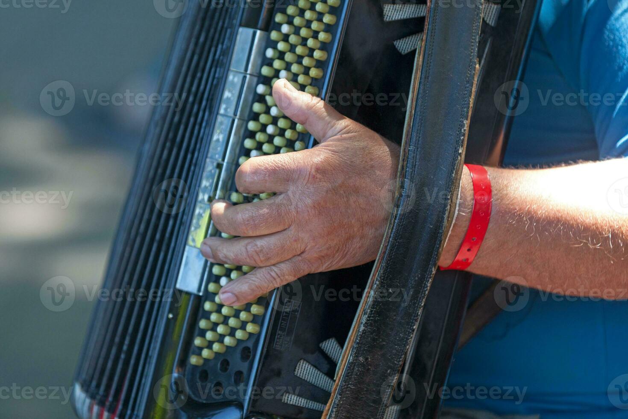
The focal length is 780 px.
- From the image, estimate how long the red wristband really is. In centimeters, please. Answer in JSON.
- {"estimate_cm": 7.0}
- Looking at this photo, what's the depth of the red wristband? In centimeters, please. Answer in JSON.
- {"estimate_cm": 52.8}
